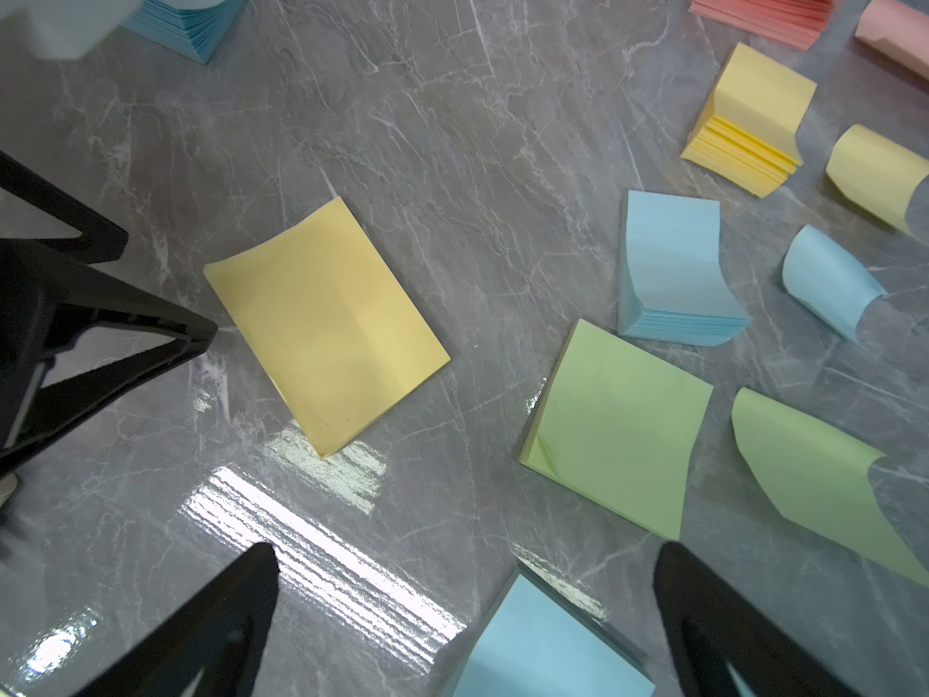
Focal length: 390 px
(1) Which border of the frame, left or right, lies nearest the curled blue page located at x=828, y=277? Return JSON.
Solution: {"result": "right"}
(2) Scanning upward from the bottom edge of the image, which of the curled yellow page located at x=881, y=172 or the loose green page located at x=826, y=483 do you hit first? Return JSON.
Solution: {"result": "the loose green page"}
